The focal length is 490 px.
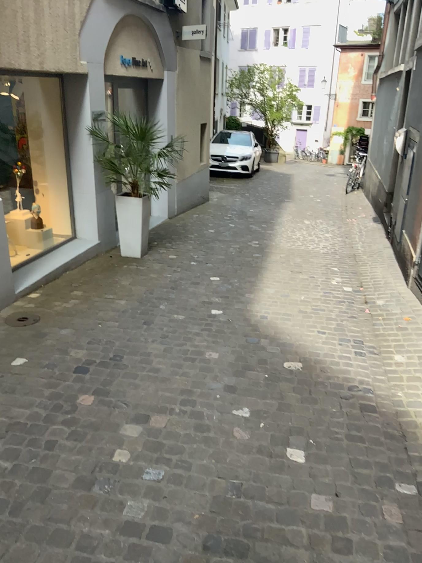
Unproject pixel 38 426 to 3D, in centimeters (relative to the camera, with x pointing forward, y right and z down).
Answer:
(257, -90, 75)

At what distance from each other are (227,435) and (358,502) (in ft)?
2.35

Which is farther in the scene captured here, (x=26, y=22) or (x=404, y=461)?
(x=26, y=22)

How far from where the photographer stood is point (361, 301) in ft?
15.2

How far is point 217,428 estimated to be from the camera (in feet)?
8.68

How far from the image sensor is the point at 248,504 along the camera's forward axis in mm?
2140

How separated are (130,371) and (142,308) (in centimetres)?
110

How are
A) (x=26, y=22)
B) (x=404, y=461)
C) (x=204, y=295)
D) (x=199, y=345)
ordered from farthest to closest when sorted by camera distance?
(x=204, y=295)
(x=26, y=22)
(x=199, y=345)
(x=404, y=461)

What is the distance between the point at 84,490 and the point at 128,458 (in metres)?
0.27

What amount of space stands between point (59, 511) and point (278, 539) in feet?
2.95

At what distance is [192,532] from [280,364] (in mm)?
1580

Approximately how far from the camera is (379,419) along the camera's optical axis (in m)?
2.80

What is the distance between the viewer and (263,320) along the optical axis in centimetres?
412

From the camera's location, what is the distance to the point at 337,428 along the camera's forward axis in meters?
2.70

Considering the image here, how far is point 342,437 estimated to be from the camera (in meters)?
2.62

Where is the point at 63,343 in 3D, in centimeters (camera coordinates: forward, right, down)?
(351, -105, 44)

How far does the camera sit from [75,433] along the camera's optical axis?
254 centimetres

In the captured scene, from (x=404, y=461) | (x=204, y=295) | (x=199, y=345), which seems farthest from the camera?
(x=204, y=295)

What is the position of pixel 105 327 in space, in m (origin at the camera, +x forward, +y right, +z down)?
(3.82, -0.82, 0.35)

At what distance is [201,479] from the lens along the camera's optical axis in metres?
2.27

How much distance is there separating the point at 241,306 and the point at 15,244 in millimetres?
1973

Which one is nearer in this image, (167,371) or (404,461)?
(404,461)
